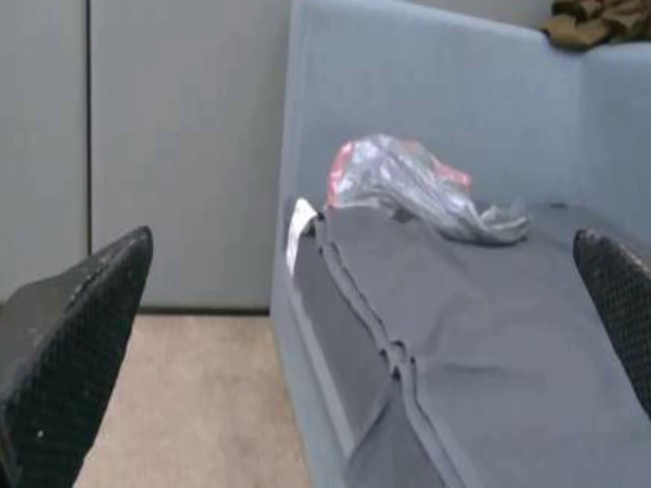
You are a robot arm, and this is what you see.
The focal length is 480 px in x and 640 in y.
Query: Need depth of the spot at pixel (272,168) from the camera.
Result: 119.0 cm
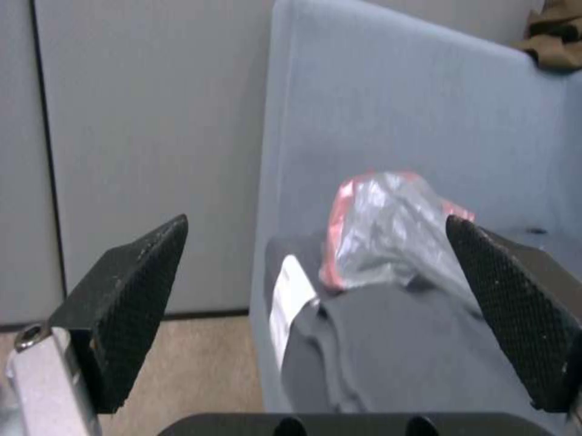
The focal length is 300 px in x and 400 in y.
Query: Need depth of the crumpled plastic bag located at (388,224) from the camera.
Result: 37.2 cm
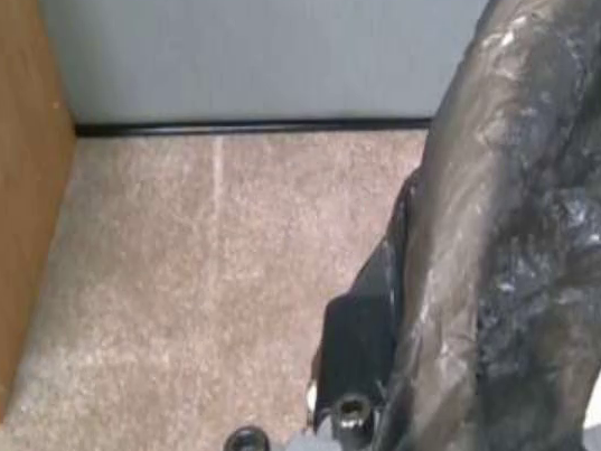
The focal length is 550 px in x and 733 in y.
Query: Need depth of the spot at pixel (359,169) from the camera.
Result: 76.1 cm
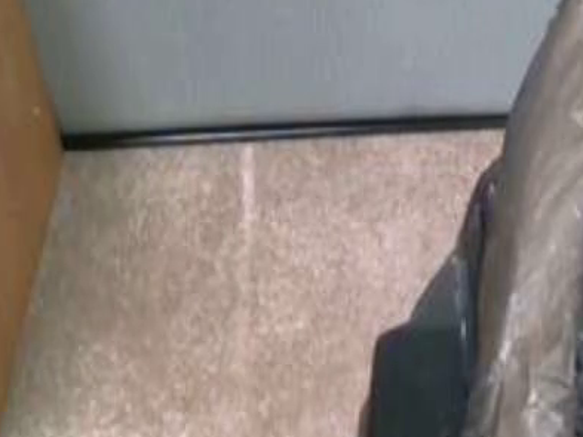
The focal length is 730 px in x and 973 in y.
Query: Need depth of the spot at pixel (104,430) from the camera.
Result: 62.0 cm
